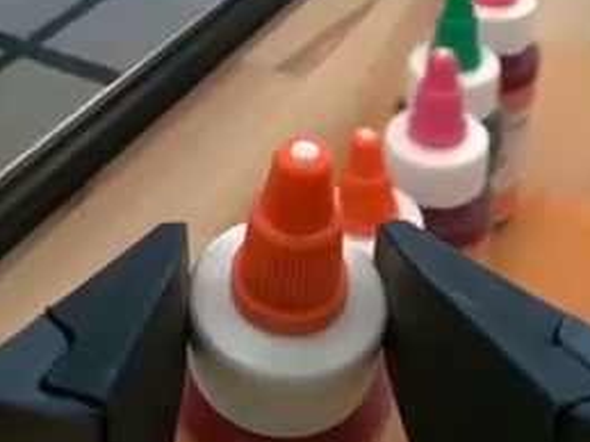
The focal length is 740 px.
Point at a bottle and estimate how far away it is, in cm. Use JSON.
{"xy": [290, 404], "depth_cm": 9.2}
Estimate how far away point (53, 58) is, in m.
2.039
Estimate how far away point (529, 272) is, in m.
0.277
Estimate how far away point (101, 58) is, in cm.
200.9
